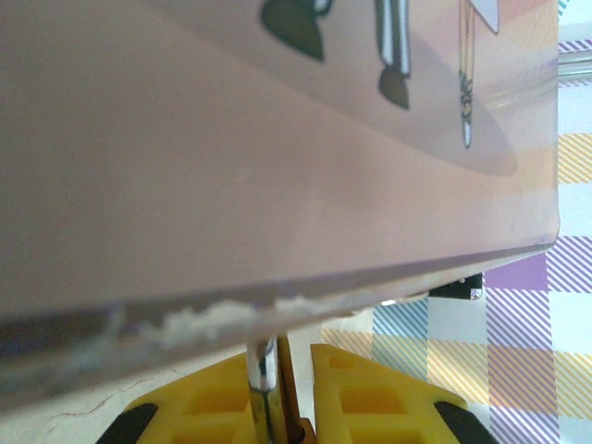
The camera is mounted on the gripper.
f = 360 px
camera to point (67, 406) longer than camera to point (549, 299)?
No
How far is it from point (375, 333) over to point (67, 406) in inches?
21.2 inches
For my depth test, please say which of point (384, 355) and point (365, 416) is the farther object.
Point (384, 355)
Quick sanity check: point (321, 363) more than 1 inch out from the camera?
Yes
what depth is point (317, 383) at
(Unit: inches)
2.7 inches
